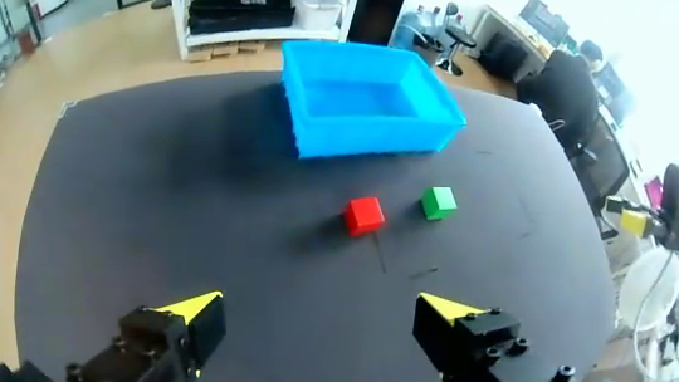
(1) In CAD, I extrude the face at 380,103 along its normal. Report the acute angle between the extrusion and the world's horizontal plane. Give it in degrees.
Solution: 88
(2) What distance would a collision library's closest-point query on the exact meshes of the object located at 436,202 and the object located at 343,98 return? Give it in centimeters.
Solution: 6.4
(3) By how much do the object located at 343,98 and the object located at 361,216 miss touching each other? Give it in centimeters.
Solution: 7.1
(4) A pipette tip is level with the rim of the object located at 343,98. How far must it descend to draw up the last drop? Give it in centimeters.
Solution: 6.6
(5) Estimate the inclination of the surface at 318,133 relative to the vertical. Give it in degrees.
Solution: 5
